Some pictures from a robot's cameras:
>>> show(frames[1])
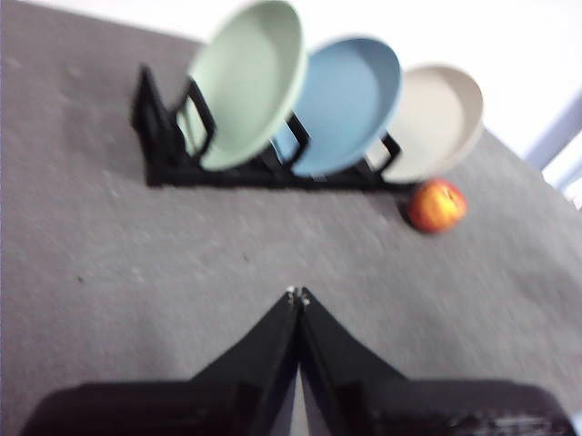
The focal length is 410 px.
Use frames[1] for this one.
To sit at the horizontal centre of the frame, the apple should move left.
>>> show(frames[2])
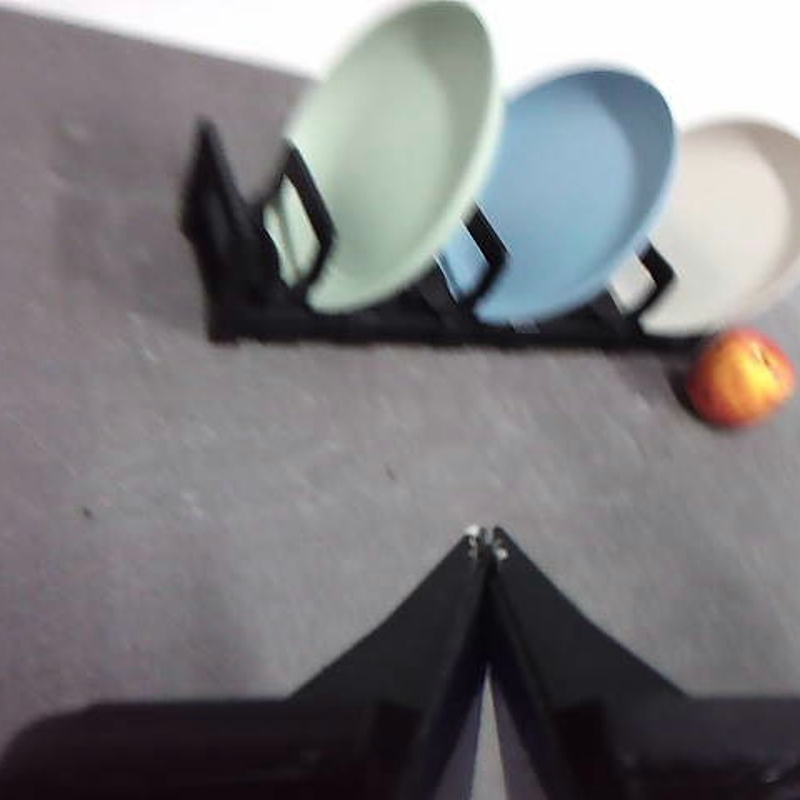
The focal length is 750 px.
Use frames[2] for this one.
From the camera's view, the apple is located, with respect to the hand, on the right.
